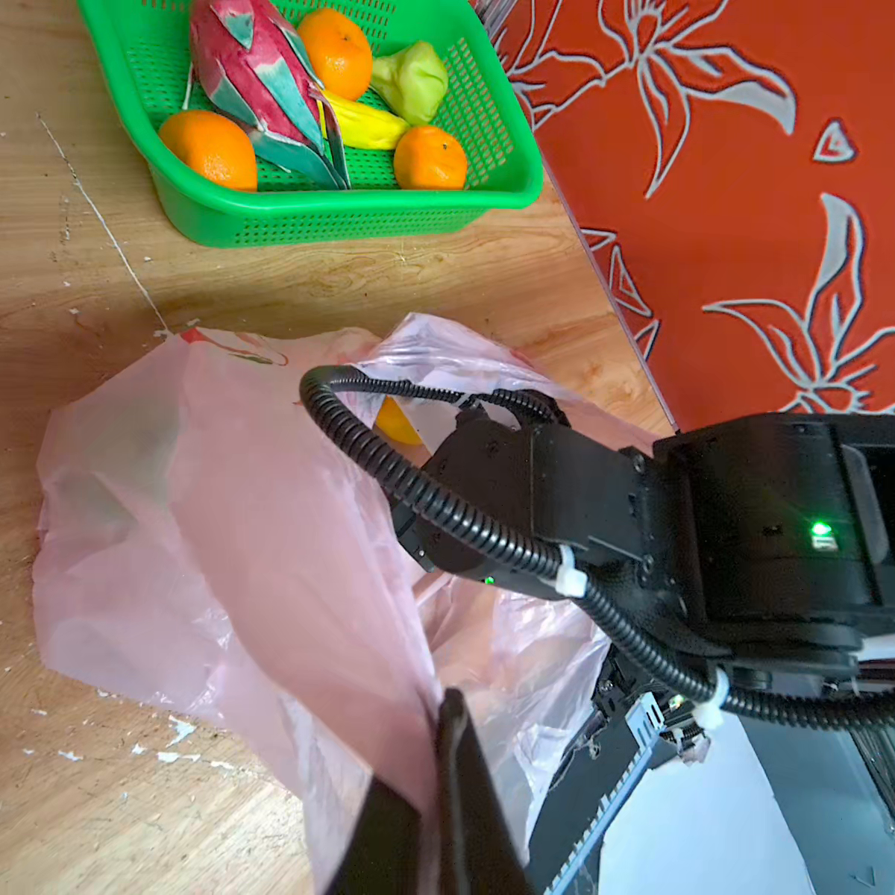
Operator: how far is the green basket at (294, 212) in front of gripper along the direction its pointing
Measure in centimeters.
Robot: 30.1cm
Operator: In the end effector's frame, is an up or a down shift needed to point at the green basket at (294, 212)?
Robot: Up
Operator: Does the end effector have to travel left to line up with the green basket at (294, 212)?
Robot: Yes
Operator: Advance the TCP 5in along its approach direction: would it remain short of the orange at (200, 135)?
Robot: Yes
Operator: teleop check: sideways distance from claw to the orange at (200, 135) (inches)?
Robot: 6.0in left
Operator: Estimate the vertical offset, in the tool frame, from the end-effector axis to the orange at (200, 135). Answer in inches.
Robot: 4.1in up
